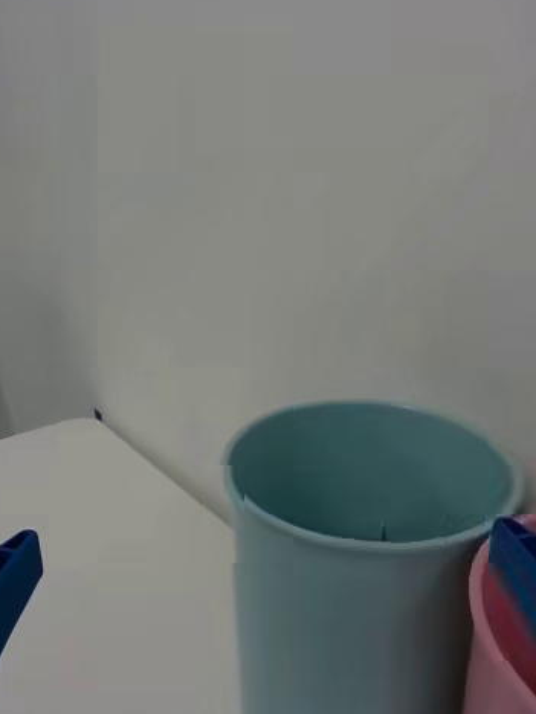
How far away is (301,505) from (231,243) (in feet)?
0.839

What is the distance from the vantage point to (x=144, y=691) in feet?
1.461

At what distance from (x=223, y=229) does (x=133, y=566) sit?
33.7 centimetres

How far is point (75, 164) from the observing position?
0.804 metres

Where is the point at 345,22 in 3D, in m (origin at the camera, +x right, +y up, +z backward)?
(0.052, 0.224, -0.404)

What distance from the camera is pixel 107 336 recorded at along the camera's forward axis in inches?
32.74

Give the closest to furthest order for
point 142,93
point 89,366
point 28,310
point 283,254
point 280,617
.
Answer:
point 280,617 < point 283,254 < point 142,93 < point 89,366 < point 28,310

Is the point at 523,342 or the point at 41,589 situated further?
the point at 41,589

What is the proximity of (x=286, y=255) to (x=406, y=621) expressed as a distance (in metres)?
0.306

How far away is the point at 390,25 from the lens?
14.84 inches

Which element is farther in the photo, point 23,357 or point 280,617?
point 23,357

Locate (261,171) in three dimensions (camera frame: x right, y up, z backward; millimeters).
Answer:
(-5, 154, -503)

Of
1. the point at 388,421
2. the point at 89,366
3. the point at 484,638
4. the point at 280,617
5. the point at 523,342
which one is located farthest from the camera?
the point at 89,366

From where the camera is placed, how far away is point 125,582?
56.0 centimetres

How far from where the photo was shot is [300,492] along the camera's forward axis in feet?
1.373

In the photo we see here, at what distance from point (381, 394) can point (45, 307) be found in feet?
2.483

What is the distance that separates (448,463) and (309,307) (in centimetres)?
16.9

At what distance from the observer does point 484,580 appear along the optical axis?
250 mm

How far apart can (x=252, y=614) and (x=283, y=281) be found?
0.900 feet

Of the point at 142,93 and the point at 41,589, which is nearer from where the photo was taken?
the point at 41,589

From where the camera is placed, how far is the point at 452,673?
0.303 m

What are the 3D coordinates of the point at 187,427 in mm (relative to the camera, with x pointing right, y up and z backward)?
(-94, -83, -701)

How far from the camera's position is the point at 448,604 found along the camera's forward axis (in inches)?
11.07
